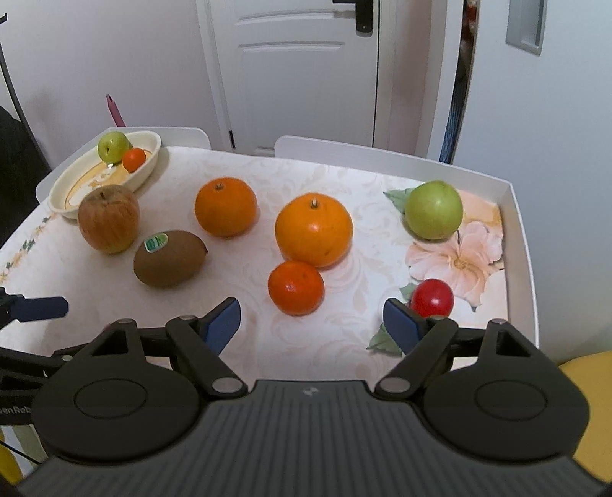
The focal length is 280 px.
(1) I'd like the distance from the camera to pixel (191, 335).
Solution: around 8.0 centimeters
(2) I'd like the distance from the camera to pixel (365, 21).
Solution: around 80.2 centimeters
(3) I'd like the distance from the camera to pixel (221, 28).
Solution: around 99.2 centimeters
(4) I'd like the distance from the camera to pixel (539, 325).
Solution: around 48.0 centimeters
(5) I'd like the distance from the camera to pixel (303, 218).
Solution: around 20.6 centimeters
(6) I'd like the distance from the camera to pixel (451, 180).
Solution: around 27.0 centimeters
